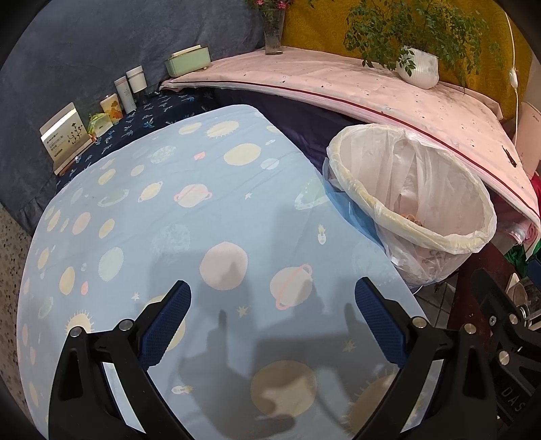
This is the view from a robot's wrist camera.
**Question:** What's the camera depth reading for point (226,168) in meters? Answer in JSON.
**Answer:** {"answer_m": 0.277}

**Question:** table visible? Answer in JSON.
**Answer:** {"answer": true}

